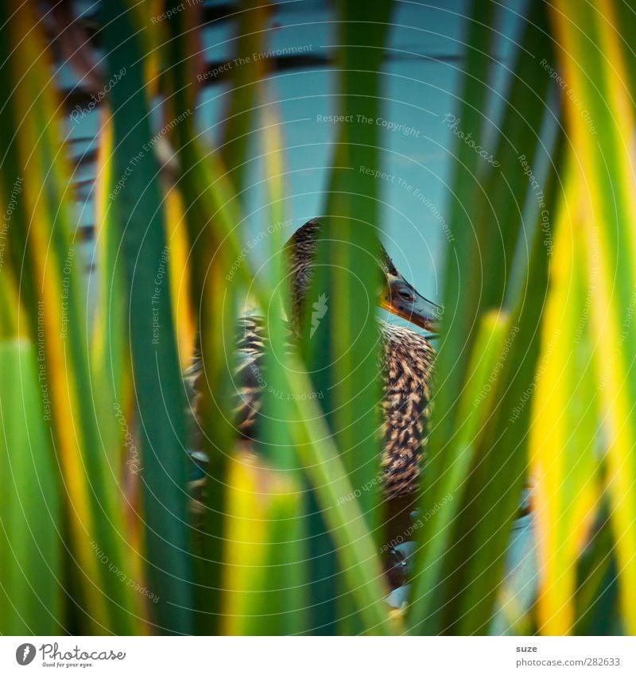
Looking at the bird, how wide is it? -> The bird: about 21.0 centimetres.
